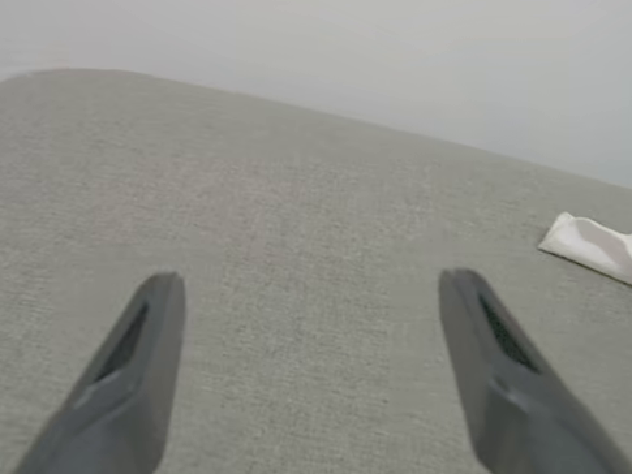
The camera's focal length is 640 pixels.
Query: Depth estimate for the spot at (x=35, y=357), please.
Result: about 0.26 metres
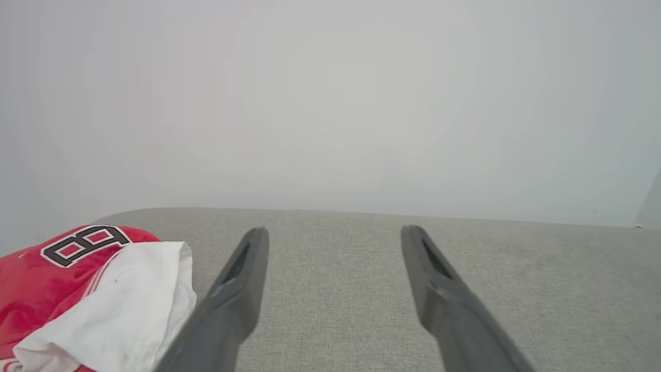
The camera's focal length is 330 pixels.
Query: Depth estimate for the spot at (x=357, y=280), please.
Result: about 0.31 metres
